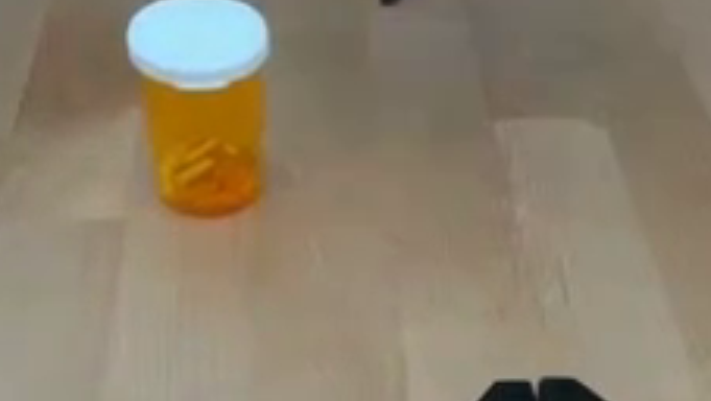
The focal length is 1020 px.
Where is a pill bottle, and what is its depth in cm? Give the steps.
Position in the image: (195, 39)
Edges: (145, 104), (264, 104)
Size in the image = 264 - 145 = 119 px
True size ≈ 3.8 cm
Depth = focal length · true size / size in the image = 1020 · 3.8 / 119 = 32.6 cm
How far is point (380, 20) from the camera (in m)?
0.465
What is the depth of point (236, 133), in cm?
33.8
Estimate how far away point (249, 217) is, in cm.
36.4
